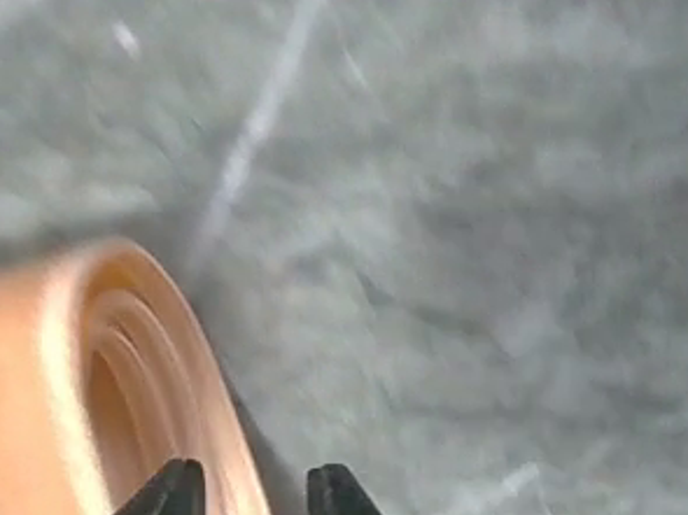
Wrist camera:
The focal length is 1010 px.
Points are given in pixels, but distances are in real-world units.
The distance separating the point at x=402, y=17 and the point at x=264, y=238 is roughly 53 mm.
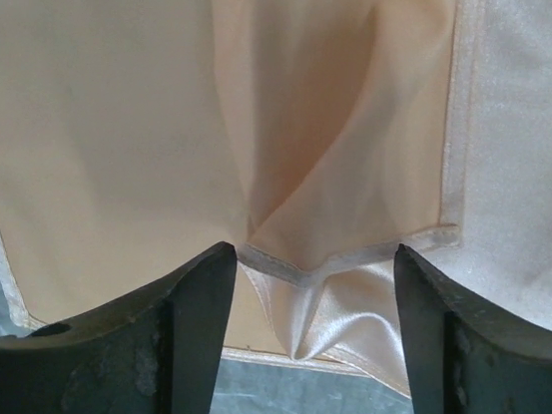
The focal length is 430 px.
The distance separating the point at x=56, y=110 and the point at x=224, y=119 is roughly 59 mm.
